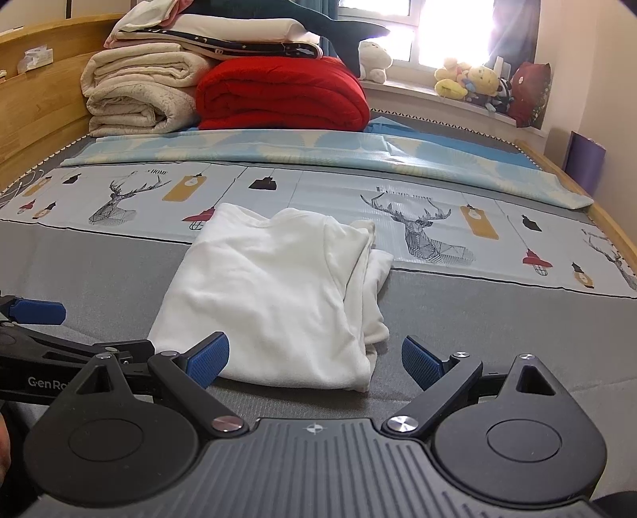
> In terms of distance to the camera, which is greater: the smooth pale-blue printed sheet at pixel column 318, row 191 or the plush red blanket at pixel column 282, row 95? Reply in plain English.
Seen from the camera, of the smooth pale-blue printed sheet at pixel column 318, row 191 and the plush red blanket at pixel column 282, row 95 the further one is the plush red blanket.
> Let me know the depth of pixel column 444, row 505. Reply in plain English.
The camera sees pixel column 444, row 505 at a depth of 34 millimetres.
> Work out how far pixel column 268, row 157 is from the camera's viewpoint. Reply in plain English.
Pixel column 268, row 157 appears at a camera distance of 699 millimetres.
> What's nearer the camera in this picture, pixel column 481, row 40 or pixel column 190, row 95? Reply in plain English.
From the camera's viewpoint, the closer of pixel column 481, row 40 and pixel column 190, row 95 is pixel column 190, row 95.
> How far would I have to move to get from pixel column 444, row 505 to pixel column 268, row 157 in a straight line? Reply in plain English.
Straight-line distance, pixel column 444, row 505 to pixel column 268, row 157: 744 millimetres.
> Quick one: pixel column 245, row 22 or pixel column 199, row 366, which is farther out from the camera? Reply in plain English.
Seen from the camera, of pixel column 199, row 366 and pixel column 245, row 22 the further one is pixel column 245, row 22.
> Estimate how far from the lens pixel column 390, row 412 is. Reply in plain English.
Pixel column 390, row 412 is at a depth of 250 millimetres.
